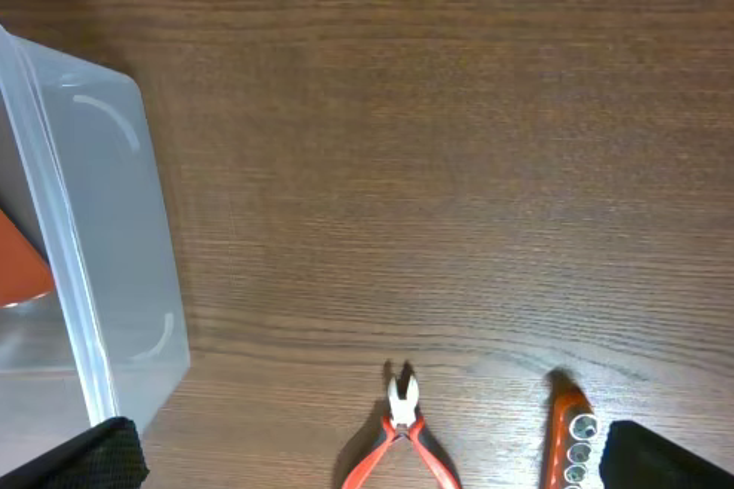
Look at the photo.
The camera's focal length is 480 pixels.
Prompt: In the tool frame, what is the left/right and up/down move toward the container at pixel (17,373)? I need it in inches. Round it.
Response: Go 9 in to the left and 4 in down.

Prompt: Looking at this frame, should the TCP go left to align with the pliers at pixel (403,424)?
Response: Nope

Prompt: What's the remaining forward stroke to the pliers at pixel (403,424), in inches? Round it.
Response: 6 in forward.

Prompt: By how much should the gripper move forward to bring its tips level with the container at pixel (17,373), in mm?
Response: 166 mm forward.

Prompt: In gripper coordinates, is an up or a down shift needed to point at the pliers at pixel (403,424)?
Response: For pointing at the pliers at pixel (403,424), the required vertical shift in gripper coordinates is down.

